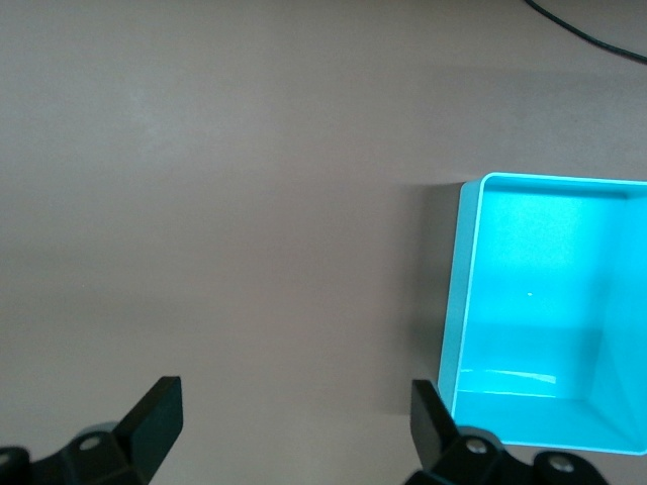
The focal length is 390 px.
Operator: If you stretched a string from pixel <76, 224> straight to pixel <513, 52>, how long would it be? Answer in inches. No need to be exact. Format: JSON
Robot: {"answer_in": 25}
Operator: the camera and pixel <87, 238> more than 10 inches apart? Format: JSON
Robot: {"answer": true}
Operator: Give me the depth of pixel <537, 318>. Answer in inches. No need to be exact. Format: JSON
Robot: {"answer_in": 21}
